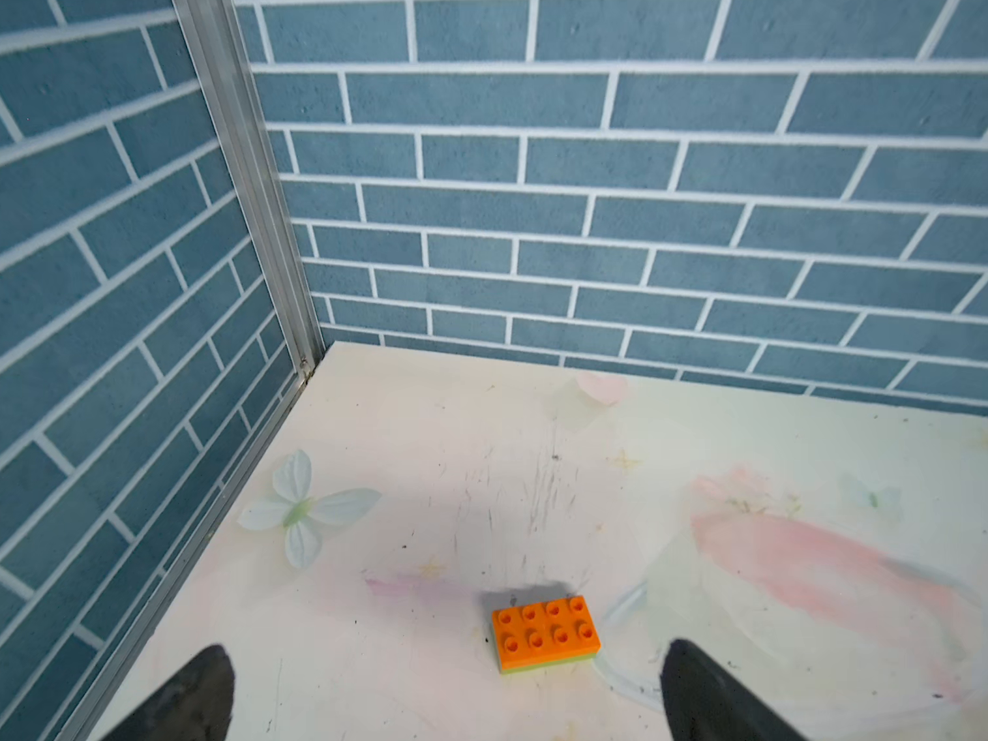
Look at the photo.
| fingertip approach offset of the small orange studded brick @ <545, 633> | 130 mm |
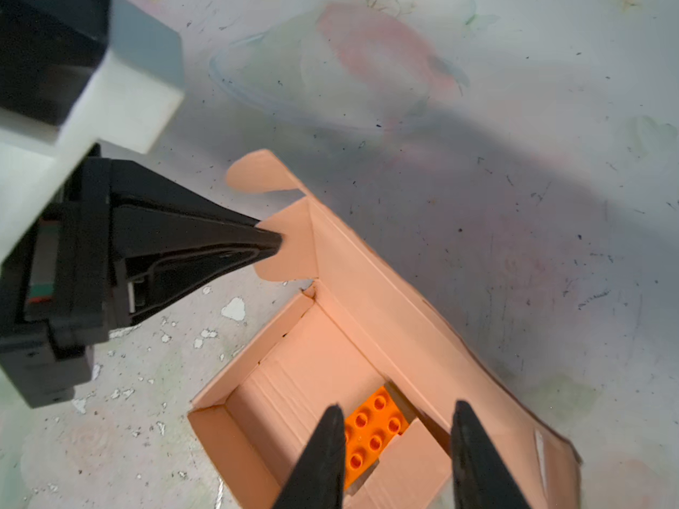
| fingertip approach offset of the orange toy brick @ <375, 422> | 102 mm |
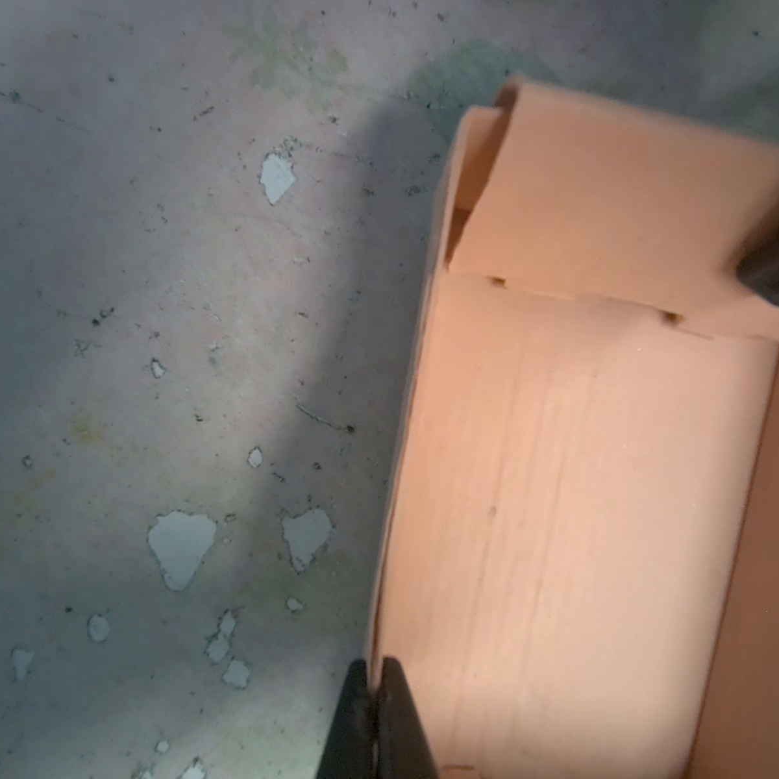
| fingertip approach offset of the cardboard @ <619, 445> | 43 mm |
